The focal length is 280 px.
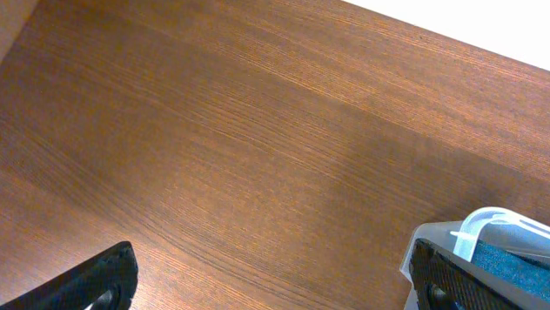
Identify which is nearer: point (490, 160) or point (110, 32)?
point (490, 160)

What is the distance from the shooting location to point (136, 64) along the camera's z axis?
0.420 meters

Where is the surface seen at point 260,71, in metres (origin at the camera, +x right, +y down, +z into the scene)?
(-0.021, -0.119, 0.406)

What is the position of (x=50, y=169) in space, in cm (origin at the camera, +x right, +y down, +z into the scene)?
(-32.0, 2.0, 39.9)

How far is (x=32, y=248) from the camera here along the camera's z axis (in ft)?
1.245

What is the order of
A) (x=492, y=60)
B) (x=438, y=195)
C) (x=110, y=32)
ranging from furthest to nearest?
(x=110, y=32)
(x=492, y=60)
(x=438, y=195)

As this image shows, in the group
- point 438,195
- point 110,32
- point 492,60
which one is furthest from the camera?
point 110,32

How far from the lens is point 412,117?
38.1cm

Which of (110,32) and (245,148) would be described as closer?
(245,148)

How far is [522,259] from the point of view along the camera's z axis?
24.1cm

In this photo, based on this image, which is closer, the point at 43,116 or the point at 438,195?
the point at 438,195

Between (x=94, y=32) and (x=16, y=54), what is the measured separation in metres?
0.126

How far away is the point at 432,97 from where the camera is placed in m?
0.384

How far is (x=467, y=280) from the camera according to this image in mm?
68

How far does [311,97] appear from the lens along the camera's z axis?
15.52 inches

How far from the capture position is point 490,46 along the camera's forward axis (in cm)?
38.2

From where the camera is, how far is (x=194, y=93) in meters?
0.406

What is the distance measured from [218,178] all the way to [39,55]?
346 millimetres

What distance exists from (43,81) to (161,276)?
0.343 meters

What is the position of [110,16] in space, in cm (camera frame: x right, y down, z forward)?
(-25.7, -21.5, 43.7)

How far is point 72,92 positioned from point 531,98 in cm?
64.9

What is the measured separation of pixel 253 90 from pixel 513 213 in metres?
0.315

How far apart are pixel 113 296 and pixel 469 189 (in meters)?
0.407
